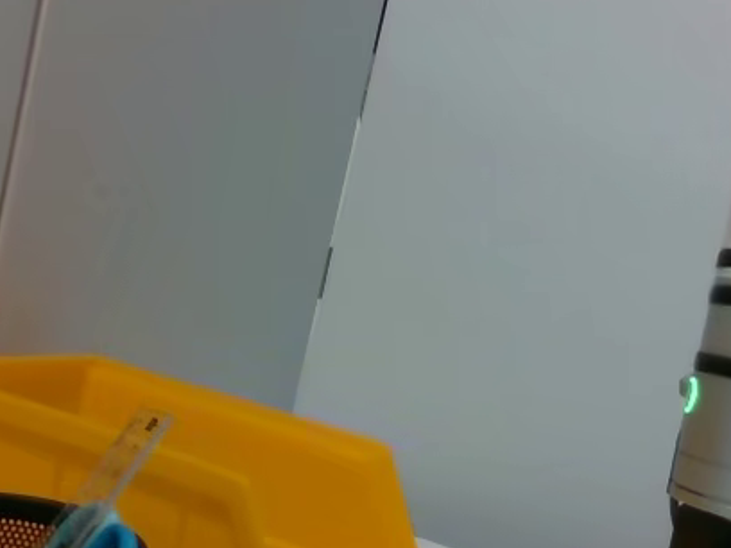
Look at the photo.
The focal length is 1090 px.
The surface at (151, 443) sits 36.0 centimetres from the camera.
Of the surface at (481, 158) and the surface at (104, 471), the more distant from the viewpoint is the surface at (481, 158).
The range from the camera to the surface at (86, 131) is 58.8 centimetres.
